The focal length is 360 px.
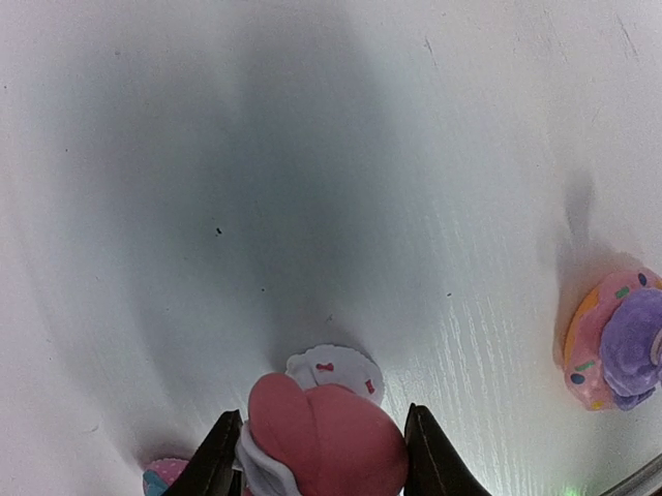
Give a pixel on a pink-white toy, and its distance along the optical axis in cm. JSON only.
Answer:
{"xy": [331, 434], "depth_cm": 7.5}

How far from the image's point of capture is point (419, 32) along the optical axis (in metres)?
0.101

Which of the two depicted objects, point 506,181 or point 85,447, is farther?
point 85,447

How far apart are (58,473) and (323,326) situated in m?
0.182

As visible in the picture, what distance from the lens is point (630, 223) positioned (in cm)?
11.0

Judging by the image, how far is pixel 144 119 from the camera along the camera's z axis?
106 millimetres

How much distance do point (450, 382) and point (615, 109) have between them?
0.130 metres

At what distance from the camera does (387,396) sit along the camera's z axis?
0.121 metres

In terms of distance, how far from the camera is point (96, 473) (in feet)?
0.432

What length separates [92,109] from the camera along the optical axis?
0.345 feet

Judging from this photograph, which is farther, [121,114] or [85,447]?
[85,447]

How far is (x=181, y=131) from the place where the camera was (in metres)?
0.107

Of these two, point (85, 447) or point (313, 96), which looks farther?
point (85, 447)

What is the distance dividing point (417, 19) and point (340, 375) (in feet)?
0.398

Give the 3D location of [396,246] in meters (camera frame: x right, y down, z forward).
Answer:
(0.023, -0.001, 0.112)

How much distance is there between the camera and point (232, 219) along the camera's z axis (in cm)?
11.2

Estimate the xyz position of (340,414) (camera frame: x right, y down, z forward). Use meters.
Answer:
(0.004, 0.040, 0.080)

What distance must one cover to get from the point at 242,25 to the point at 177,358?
120 millimetres
